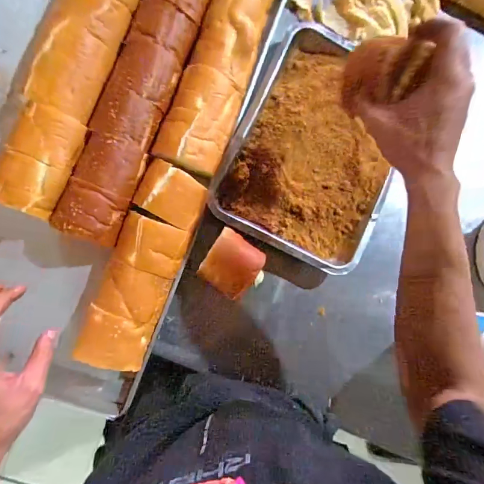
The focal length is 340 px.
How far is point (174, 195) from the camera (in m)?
0.453
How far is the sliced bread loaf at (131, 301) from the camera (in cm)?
46.3
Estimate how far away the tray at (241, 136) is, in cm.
54.0
